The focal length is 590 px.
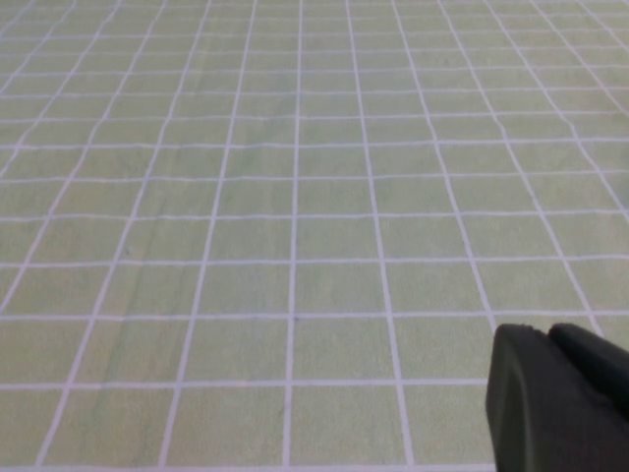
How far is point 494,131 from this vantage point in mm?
436

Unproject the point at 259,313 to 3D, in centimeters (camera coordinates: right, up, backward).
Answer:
(-2.6, -3.6, -30.3)

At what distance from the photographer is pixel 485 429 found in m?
0.25

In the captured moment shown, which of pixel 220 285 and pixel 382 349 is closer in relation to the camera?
pixel 382 349

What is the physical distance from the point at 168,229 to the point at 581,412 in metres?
0.30

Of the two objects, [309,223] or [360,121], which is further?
[360,121]

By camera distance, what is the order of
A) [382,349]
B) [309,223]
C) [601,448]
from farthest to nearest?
[309,223] → [382,349] → [601,448]

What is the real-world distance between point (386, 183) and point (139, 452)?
8.88 inches

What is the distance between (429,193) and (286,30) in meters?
0.30

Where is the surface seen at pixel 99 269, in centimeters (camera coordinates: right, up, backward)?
(-11.7, -1.5, -33.1)

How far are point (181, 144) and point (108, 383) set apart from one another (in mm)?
211

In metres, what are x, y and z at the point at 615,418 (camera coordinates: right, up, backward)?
(0.041, -0.023, -0.080)

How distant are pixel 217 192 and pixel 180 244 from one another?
5.4cm

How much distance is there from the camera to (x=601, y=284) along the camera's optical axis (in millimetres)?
312

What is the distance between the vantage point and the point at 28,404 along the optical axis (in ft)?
0.87

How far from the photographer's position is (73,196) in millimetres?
385

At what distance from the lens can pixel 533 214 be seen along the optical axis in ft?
1.18

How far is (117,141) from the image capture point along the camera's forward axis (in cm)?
43.7

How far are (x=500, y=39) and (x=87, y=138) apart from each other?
38.2 centimetres

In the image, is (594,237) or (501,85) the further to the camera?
(501,85)

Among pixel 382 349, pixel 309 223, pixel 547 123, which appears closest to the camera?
pixel 382 349

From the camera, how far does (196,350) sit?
0.29m

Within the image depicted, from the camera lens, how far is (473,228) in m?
0.35
